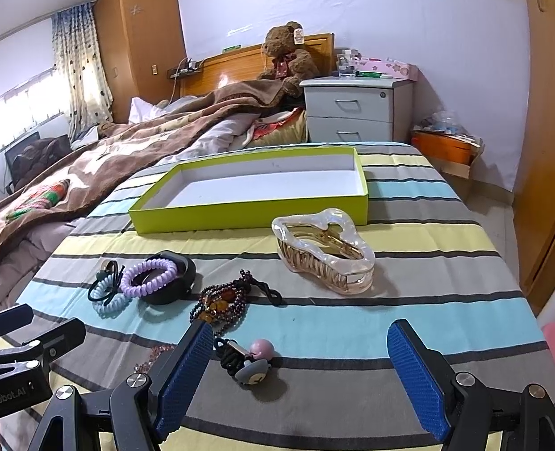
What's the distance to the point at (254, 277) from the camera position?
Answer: 22.5cm
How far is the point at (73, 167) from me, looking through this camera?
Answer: 103.2cm
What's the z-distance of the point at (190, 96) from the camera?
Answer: 198.7cm
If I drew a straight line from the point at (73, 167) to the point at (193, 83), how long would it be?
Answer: 136.2cm
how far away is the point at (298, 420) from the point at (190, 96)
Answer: 231.5cm
